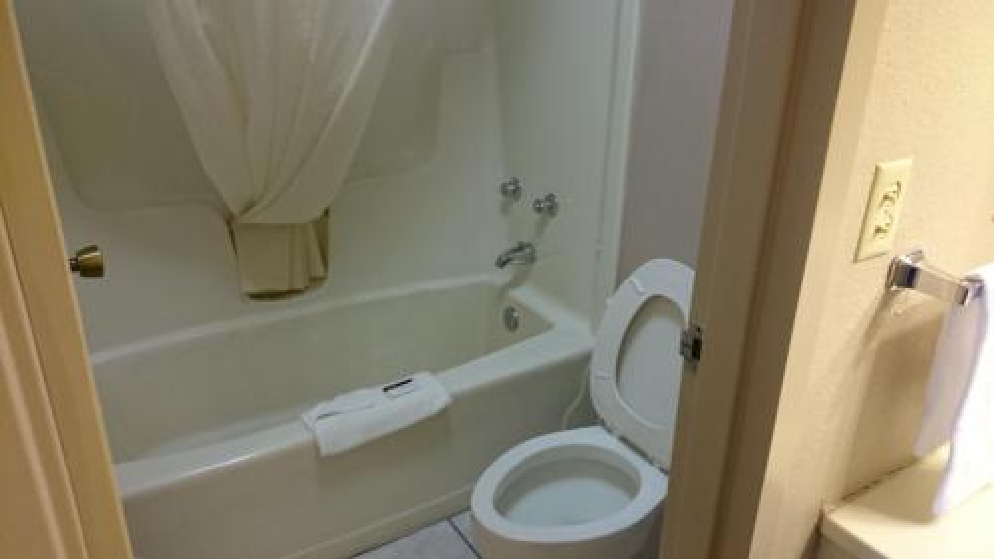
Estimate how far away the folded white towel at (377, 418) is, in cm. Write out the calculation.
Edges: (313, 435), (445, 386)
Real size ≈ 35.7 cm
Size in pixels = sqrt((445 - 313)^2 + (435 - 386)^2) = 141 px
Focal length ≈ 730 px
Distance from the camera = focal length * real size / size in pixels = 730 * 35.7 / 141 = 184.8 cm
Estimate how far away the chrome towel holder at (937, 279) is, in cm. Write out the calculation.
Edges: (888, 265), (982, 287)
Real size ≈ 12.0 cm
Size in pixels = sqrt((982 - 888)^2 + (287 - 265)^2) = 97 px
Distance from the camera = focal length * real size / size in pixels = 730 * 12.0 / 97 = 90.3 cm
